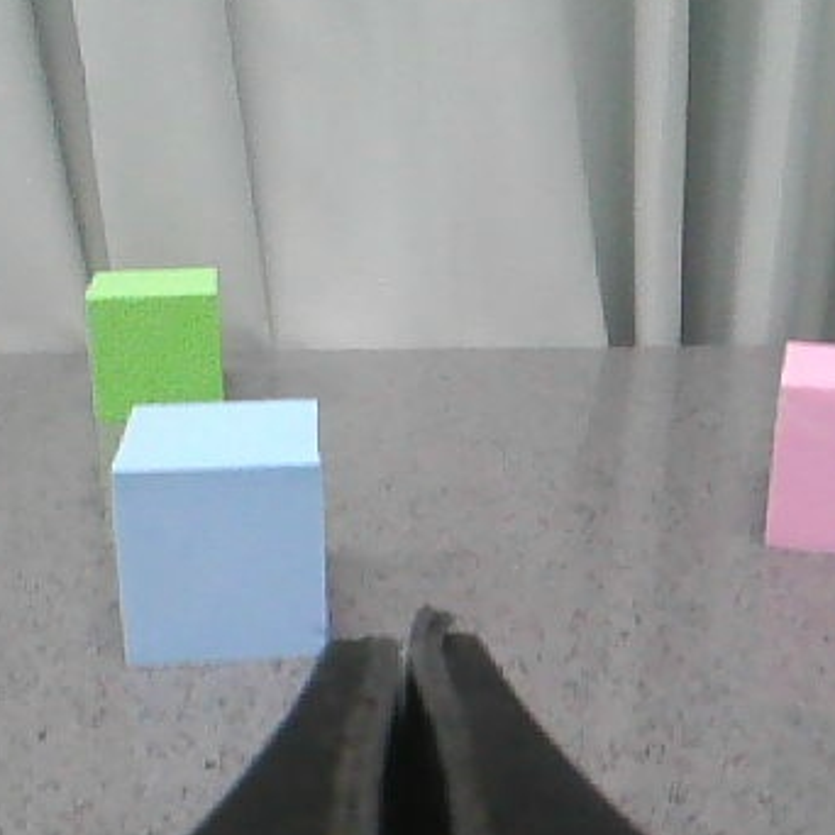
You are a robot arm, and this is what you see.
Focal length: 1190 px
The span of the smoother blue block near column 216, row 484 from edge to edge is 6cm.
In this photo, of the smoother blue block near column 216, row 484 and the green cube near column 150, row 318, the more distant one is the green cube.
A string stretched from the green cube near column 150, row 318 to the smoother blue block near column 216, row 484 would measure 24cm.
